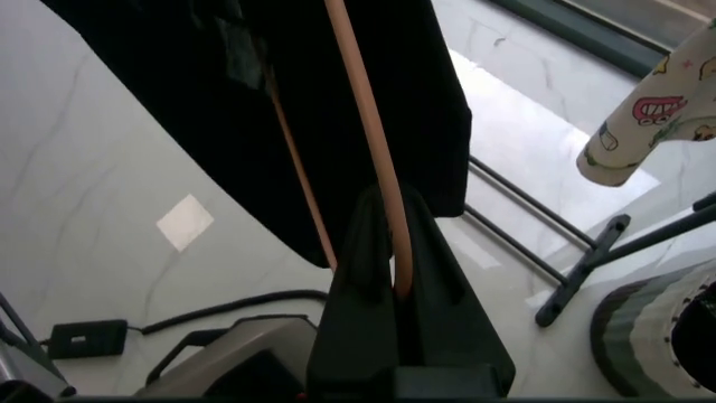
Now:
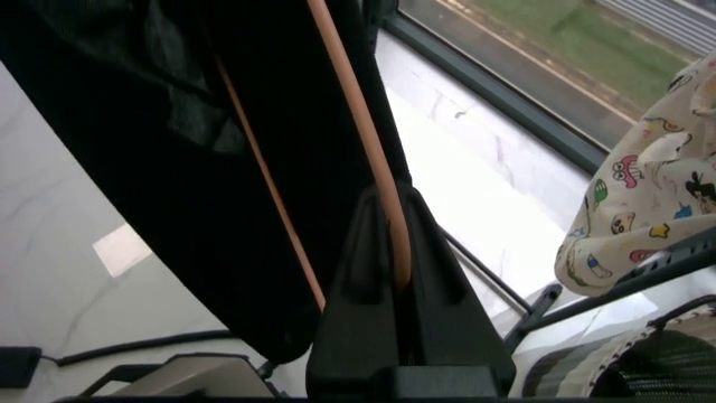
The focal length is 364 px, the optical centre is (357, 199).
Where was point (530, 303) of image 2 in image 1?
[594, 238]
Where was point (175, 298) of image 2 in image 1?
[233, 266]
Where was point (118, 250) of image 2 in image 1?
[179, 225]
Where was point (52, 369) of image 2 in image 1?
[138, 338]
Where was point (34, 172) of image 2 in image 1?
[88, 163]
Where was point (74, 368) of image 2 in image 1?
[156, 336]
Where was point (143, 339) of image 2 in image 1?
[211, 306]
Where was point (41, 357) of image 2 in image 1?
[128, 328]
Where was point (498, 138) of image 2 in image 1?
[545, 61]
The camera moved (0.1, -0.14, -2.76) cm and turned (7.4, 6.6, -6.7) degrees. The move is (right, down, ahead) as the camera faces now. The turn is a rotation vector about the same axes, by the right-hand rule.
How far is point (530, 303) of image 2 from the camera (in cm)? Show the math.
Same point in image 1: (594, 238)
Lens distortion: small
Corrected for the turn = (594, 238) rotated by (-7.4, -6.6, 6.7) degrees = (535, 307)
Disparity in x = 535 - 530 = 5 px, too small to triangulate
Estimated depth ≈ 102.4 cm
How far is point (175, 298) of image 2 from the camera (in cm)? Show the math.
Same point in image 1: (233, 266)
Lens distortion: small
Corrected for the turn = (233, 266) rotated by (-7.4, -6.6, 6.7) degrees = (169, 302)
Disparity in x = 169 - 175 = -6 px, too small to triangulate
Estimated depth ≈ 99.6 cm
